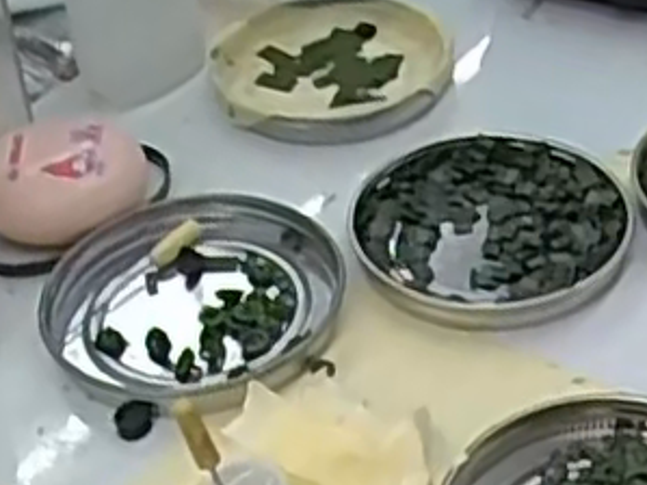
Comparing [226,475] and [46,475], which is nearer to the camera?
[226,475]

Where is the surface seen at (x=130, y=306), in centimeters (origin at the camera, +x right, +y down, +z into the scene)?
(-5.3, 1.8, 36.4)

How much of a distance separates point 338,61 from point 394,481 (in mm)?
221

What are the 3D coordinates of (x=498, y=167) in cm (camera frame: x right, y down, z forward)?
(5.3, -2.3, 39.0)

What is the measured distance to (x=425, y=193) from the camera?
388mm

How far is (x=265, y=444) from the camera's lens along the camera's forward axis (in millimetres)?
277

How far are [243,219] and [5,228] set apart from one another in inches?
2.66

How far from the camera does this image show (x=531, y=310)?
34.1 centimetres

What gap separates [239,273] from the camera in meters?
0.367

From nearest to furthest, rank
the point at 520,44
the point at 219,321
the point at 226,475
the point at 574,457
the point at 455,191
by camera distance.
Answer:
the point at 226,475, the point at 574,457, the point at 219,321, the point at 455,191, the point at 520,44

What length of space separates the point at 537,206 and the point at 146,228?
4.50 inches

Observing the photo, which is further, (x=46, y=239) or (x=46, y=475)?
(x=46, y=239)

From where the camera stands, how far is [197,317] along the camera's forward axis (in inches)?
13.95

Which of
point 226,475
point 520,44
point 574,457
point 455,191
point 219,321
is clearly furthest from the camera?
point 520,44

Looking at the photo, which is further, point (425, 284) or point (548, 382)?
point (425, 284)

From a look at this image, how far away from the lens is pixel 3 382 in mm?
346

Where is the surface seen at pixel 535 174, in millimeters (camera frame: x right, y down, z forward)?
(64, -20, 386)

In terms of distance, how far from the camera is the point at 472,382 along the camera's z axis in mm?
337

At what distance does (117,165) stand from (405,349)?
10.4 centimetres

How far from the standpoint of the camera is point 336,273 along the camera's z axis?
365mm

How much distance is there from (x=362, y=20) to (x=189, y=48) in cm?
6.5

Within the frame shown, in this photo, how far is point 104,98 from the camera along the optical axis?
1.474 feet

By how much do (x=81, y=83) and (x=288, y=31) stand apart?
75mm
